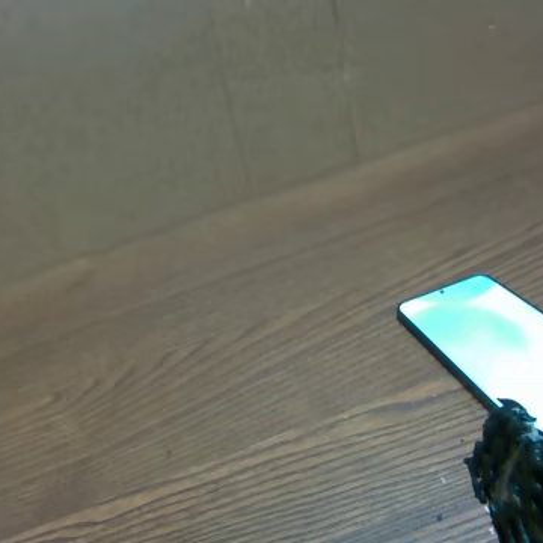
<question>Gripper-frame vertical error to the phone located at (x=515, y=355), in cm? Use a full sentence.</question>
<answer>The TCP, moving up or down in the gripper's frame to center on the phone located at (x=515, y=355), needs to go 10.2 cm down.</answer>
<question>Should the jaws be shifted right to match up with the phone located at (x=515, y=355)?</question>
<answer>yes</answer>
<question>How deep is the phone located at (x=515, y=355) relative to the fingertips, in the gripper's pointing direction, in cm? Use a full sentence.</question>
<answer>The axial distance from the jaws to the phone located at (x=515, y=355) is 17.2 cm.</answer>
